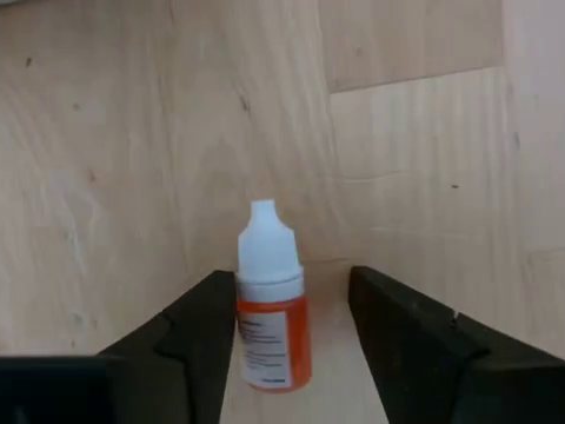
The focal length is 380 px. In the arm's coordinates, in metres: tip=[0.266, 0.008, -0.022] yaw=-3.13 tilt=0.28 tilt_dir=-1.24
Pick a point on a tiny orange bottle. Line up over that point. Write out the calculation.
Tiny orange bottle: pixel (271, 320)
Where the gripper would land: (295, 278)
Error right in the image ≈ -0.005 m
Error up in the image ≈ -0.004 m
Image right, in the arm's axes = (cos(yaw), sin(yaw)) = (cos(-3.13), sin(-3.13)) = (-1.000, -0.012)
Image up, in the arm's axes = (-sin(yaw), cos(yaw)) = (0.012, -1.000)
Move = error right * image right + error up * image up = -0.005 * (-1.000, -0.012) + (-0.004) * (0.012, -1.000) = (0.005, 0.004) m
Target = tip + move = (0.266, 0.008) + (0.005, 0.004) = (0.271, 0.012) m
Length of the move = sqrt(0.005^2 + 0.004^2) = 0.006 m
Lined up before the move (within 0.02 m)? 0.006 < 0.02, so yes
